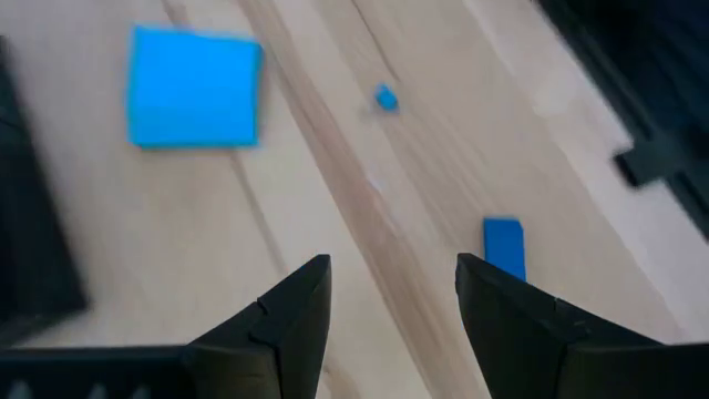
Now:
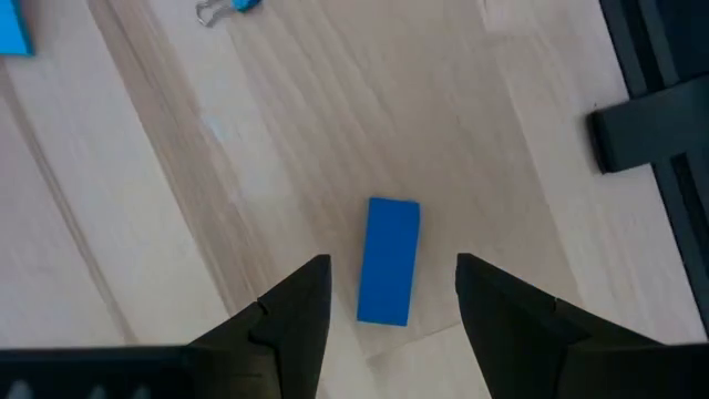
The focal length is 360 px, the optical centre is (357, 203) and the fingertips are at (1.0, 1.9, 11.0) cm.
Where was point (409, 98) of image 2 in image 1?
[499, 154]
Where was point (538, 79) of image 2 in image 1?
[577, 139]
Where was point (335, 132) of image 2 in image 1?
[454, 178]
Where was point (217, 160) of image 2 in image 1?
[377, 202]
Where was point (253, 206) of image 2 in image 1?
[405, 232]
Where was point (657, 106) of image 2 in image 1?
[655, 145]
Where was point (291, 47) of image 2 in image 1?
[422, 132]
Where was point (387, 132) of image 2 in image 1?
[488, 176]
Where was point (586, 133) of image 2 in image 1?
[616, 168]
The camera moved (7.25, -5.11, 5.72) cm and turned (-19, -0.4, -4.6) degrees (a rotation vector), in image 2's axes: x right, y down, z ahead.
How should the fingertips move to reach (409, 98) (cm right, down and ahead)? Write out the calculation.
Same point in image 1: (499, 154)
Lens distortion: small
With the camera's turn undone = (499, 154) rotated by (19, 0.4, 4.6) degrees = (526, 35)
Parallax in x = 526 − 409 = 117 px
Pixels from centre = 526 − 357 = 169 px
Depth = (focal length × move right − pixels from centre × move ahead) / parallax = (360 × 7.25 − 169 × 5.72) / 117 = (2610 − 966.68) / 117 = 1643.32 / 117 = 14.0 cm
Right of the camera = (x − centre x) × depth / focal length = (409 − 357) × 14.0 / 360 = 2.0 cm
Down from the camera = (y − centre y) × depth / focal length = (98 − 203) × 14.0 / 360 = -4.1 cm
From the fingertips = (right, down, depth) − fingertips = (2.0, -4.1, 14.0) − (1.0, 1.9, 11.0) = (1.0, -6.0, 3.0) cm
Is that point where the fingertips would close? no
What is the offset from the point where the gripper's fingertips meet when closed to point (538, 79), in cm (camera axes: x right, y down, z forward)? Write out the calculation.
Same point in image 1: (577, 139)
Lens distortion: small
With the camera's turn undone = (577, 139) rotated by (19, 0.4, 4.6) degrees = (617, 24)
Parallax in x = 617 − 538 = 79 px
Pixels from centre = 617 − 357 = 260 px
Depth = (focal length × move right − pixels from centre × move ahead) / parallax = (360 × 7.25 − 260 × 5.72) / 79 = (2610 − 1487.2) / 79 = 1122.8 / 79 = 14.2 cm
Right of the camera = (x − centre x) × depth / focal length = (538 − 357) × 14.2 / 360 = 7.1 cm
Down from the camera = (y − centre y) × depth / focal length = (79 − 203) × 14.2 / 360 = -4.9 cm
From the fingertips = (right, down, depth) − fingertips = (7.1, -4.9, 14.2) − (1.0, 1.9, 11.0) = (6.1, -6.8, 3.2) cm
Is that point where the fingertips would close? no
